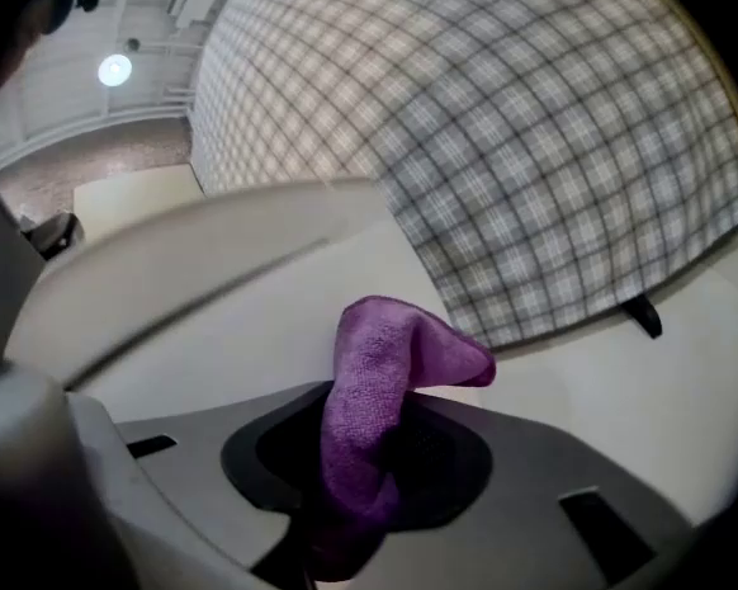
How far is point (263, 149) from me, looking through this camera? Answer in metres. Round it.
0.47 metres
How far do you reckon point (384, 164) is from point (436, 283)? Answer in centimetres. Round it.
28 centimetres
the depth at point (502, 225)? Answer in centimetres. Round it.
30 centimetres
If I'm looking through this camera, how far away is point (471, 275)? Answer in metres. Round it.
0.37 metres
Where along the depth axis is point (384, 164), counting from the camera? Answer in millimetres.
347 millimetres
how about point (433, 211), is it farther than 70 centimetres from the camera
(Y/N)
N
